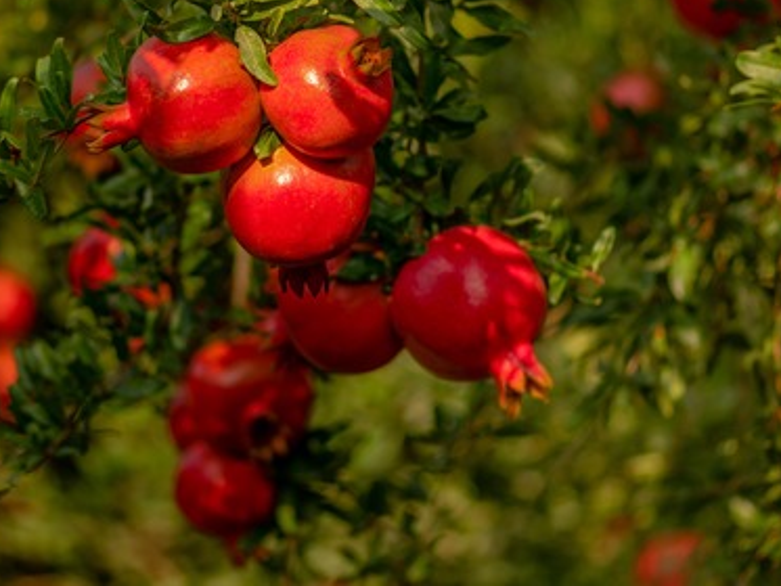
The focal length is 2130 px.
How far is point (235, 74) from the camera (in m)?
0.982
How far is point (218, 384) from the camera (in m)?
1.275
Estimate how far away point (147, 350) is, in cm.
131.1
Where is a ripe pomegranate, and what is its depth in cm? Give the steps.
Pixel: (474, 312)
Endpoints: (430, 241), (534, 396)
Size in pixels = sqrt((534 - 430)^2 + (396 - 241)^2) = 187 px
Real size ≈ 9.6 cm
Distance from the camera = focal length * real size / size in pixels = 2130 * 9.6 / 187 = 109.3 cm
